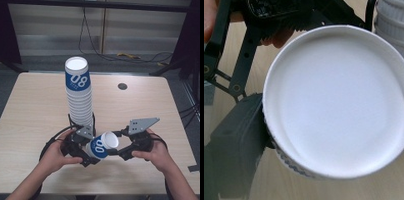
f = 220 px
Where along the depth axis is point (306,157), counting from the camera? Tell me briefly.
It's roughly 8.9cm from the lens.
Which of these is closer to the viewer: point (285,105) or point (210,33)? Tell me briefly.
Point (285,105), by the look of it.
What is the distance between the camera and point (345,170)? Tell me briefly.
About 8.7cm.
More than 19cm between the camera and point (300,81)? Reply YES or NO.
NO
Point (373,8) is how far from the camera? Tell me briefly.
Around 18.3cm.
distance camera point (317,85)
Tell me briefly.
About 8.0cm.
